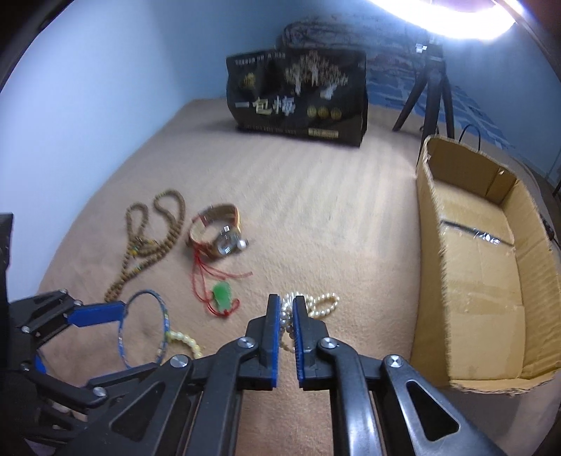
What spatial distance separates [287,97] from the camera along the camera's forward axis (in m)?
0.28

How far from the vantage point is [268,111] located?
1.004ft

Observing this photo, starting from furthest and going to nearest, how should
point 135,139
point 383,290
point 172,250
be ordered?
1. point 135,139
2. point 172,250
3. point 383,290

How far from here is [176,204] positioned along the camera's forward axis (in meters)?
0.26

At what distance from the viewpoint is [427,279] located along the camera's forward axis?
138 millimetres

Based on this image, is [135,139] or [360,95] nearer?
[360,95]

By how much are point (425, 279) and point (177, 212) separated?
28.3cm

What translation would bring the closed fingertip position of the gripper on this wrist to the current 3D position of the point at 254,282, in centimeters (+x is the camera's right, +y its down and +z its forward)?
(-2.6, -0.2, 5.8)

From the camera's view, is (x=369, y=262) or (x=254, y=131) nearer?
(x=369, y=262)

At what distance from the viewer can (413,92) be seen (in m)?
0.23

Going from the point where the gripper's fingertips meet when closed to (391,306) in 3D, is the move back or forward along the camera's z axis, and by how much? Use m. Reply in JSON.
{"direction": "forward", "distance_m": 0.028}

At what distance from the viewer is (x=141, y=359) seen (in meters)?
0.16

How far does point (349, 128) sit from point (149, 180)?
0.34 metres

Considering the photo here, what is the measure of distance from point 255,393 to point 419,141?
42.4 centimetres

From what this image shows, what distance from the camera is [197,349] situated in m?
0.16

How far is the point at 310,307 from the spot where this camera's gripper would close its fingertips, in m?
0.05

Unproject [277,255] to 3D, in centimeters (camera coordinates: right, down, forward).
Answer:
(-0.5, 1.1, 20.0)

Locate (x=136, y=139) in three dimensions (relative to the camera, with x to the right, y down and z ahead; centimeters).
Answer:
(-37.0, -26.7, 40.8)

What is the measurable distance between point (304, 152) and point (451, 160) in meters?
0.21

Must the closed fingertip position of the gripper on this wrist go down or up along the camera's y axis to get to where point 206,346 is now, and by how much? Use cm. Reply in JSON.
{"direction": "down", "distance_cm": 5.0}

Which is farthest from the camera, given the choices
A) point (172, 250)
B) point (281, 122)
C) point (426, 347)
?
point (281, 122)

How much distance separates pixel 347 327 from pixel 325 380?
0.321 ft

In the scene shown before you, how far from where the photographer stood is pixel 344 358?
6.8 cm

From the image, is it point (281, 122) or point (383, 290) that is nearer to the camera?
point (383, 290)

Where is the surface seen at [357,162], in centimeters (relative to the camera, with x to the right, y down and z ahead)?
(10.3, -11.1, 26.7)

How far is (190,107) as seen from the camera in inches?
19.21

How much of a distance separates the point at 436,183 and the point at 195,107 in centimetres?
60.1
